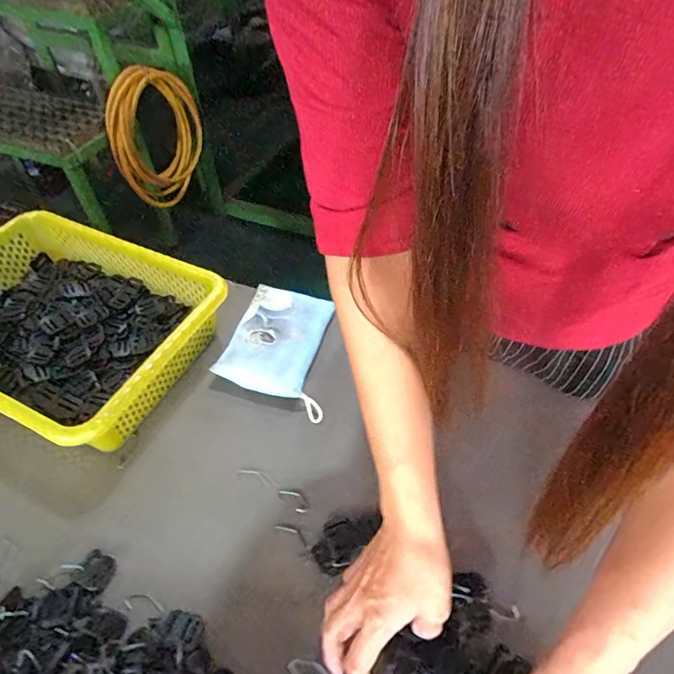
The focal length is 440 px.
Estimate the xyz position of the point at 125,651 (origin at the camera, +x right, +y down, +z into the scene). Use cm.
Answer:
(-18.2, 27.0, 37.4)

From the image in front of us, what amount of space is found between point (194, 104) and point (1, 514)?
4.717 feet

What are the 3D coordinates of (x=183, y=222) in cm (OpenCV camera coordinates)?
(-58.4, -43.6, 166.5)

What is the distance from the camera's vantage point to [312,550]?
1.414 ft

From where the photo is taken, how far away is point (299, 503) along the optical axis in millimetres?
468

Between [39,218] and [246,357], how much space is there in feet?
1.289

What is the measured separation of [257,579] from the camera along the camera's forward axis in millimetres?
420

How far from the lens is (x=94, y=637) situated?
38.3 cm

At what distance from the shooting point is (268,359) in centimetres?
55.0

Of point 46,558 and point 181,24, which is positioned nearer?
point 46,558

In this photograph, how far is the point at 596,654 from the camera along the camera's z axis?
0.273 metres

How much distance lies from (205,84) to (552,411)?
5.177 feet

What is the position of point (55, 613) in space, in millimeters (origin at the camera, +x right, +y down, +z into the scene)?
(-255, 251, 395)

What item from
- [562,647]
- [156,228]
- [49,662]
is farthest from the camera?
[156,228]

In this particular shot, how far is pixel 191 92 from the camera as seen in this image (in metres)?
1.474

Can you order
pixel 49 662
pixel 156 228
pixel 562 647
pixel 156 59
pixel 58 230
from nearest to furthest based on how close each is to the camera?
pixel 562 647 < pixel 49 662 < pixel 58 230 < pixel 156 59 < pixel 156 228

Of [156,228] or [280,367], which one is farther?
[156,228]

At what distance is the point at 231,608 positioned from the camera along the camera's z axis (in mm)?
402

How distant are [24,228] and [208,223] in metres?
1.125

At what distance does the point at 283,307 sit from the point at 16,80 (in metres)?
2.238

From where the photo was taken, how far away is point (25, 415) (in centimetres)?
42.4

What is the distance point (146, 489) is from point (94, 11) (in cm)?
132.4

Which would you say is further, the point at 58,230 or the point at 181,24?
the point at 181,24
